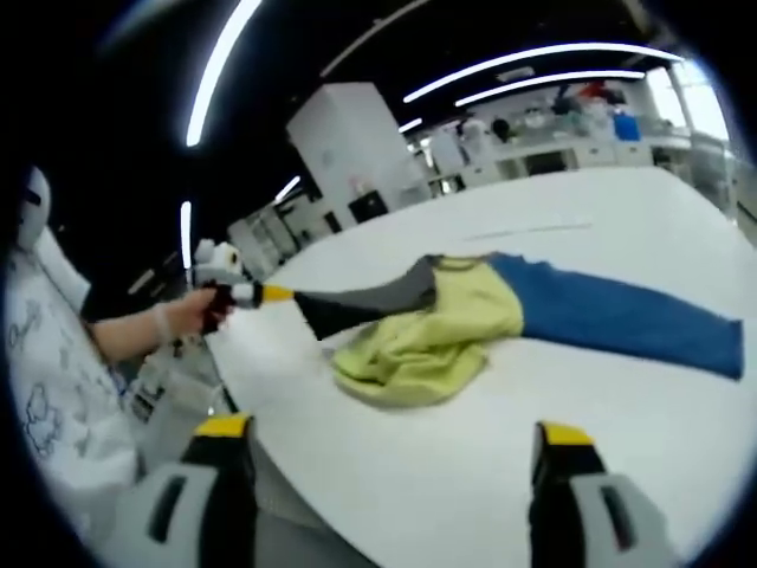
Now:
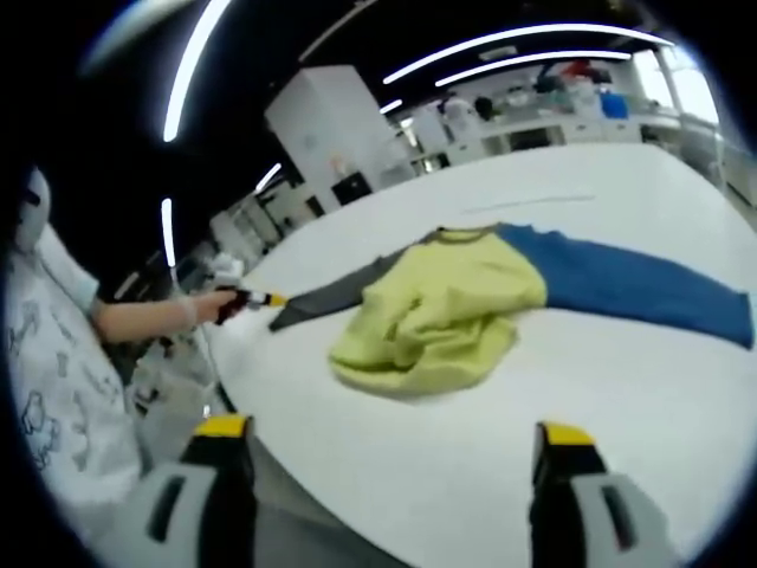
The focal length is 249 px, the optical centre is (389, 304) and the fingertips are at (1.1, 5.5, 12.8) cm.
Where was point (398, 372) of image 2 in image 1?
[377, 384]
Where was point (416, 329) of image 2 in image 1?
[396, 351]
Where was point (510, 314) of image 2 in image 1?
[486, 342]
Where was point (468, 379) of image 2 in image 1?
[437, 397]
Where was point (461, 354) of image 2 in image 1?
[433, 375]
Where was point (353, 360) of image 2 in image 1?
[344, 372]
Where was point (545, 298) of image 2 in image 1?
[521, 328]
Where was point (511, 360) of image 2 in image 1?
[481, 383]
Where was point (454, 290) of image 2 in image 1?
[436, 317]
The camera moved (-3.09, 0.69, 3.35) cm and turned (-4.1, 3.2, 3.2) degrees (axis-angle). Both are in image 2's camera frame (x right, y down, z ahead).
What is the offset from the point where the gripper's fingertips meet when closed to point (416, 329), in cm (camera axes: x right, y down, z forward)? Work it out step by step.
Match in image 1: (396, 351)
Lens distortion: small
Corrected for the turn = (396, 351) rotated by (4.1, -3.2, -3.2) degrees = (384, 333)
Parallax in x = 384 − 416 = -32 px
Pixels from centre = 384 − 389 = -5 px
Depth = (focal length × move right − pixels from centre × move ahead) ÷ parallax = (249 × (-3.09) − (-5) × 3.35) ÷ (-32) = (-769.41 − (-16.75)) ÷ (-32) = -752.66 ÷ (-32) = 23.5 cm
Right of the camera = (x − centre x) × depth ÷ focal length = (416 − 389) × 23.5 ÷ 249 = 2.5 cm
Down from the camera = (y − centre y) × depth ÷ focal length = (329 − 304) × 23.5 ÷ 249 = 2.4 cm
From the fingertips = (right, down, depth) − fingertips = (2.5, 2.4, 23.5) − (1.1, 5.5, 12.8) = (1.4, -3.1, 10.7) cm
Would closing now pinch that exact spot? no
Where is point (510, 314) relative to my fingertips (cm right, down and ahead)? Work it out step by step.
Match in image 1: (486, 342)
Lens distortion: too large to triangulate
Depth ≈ 24.9 cm
Right of the camera ≈ 13.3 cm
Down from the camera ≈ 1.1 cm
From the fingertips = (right, down, depth) − fingertips = (13.3, 1.1, 24.9) − (1.1, 5.5, 12.8) = (12.2, -4.4, 12.1) cm
Would closing now pinch that exact spot? no
